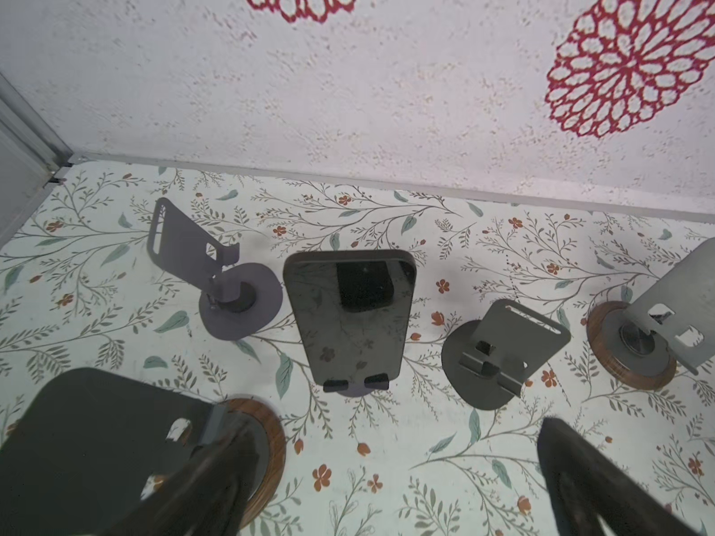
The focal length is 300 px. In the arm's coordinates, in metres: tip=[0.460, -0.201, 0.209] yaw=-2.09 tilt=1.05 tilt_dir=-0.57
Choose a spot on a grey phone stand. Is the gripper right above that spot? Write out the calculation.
Grey phone stand: at (496, 350)
Spot straight below the gripper: (380, 462)
Offset right in the image ~ 0.095 m
Offset up in the image ~ 0.072 m
Image right, in the arm's axes = (cos(yaw), sin(yaw)) = (cos(-2.09), sin(-2.09)) = (-0.496, -0.868)
Image up, in the arm's axes = (-sin(yaw), cos(yaw)) = (0.868, -0.496)
Move = offset right * image right + offset up * image up = 0.095 * (-0.496, -0.868) + 0.072 * (0.868, -0.496) = (0.015, -0.118) m
Target = tip + move = (0.460, -0.201) + (0.015, -0.118) = (0.475, -0.319) m
Distance to move = sqrt(0.015**2 + (-0.118)**2) = 0.119 m
Lined up (within 0.02 m)? 0.119 >= 0.02, so no
